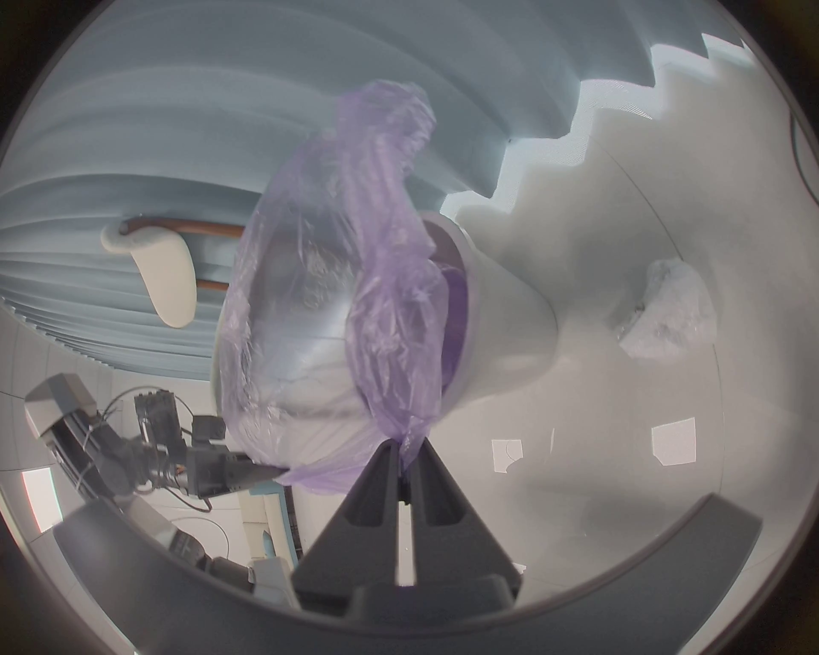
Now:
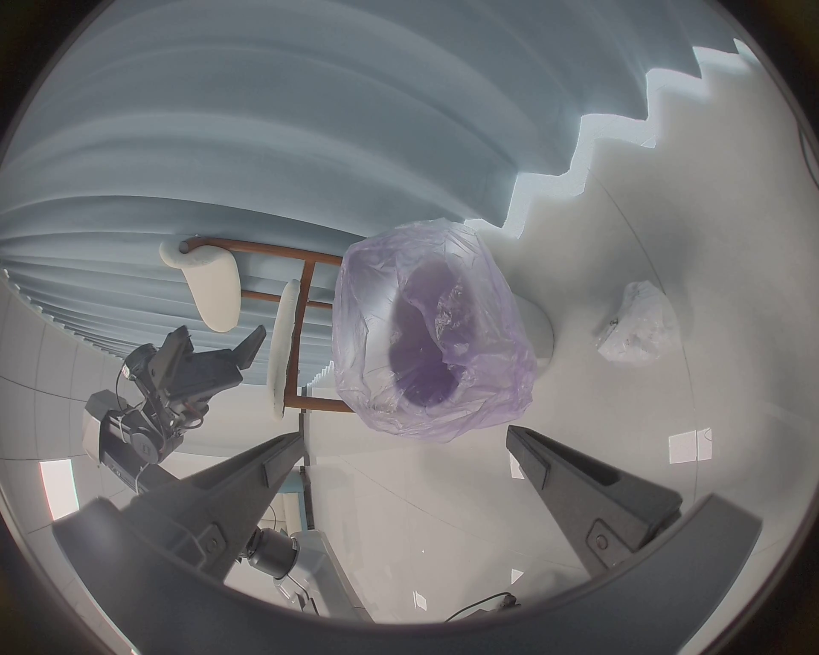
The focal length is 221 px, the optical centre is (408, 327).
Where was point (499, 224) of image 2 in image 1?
[488, 195]
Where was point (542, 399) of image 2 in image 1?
[542, 404]
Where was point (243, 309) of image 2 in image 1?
[200, 301]
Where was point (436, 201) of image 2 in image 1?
[413, 172]
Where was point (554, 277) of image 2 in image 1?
[555, 257]
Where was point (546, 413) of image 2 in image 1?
[547, 421]
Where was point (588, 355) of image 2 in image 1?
[599, 350]
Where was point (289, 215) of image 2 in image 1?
[238, 184]
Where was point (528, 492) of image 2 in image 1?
[524, 511]
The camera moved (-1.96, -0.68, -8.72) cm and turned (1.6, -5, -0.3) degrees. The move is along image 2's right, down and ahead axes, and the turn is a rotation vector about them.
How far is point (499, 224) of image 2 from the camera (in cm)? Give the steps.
Match in image 1: (488, 195)
Lens distortion: too large to triangulate
Depth by eye ≈ 44.3 cm
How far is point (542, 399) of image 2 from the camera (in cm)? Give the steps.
Match in image 1: (542, 404)
Lens distortion: too large to triangulate
Depth by eye ≈ 36.3 cm
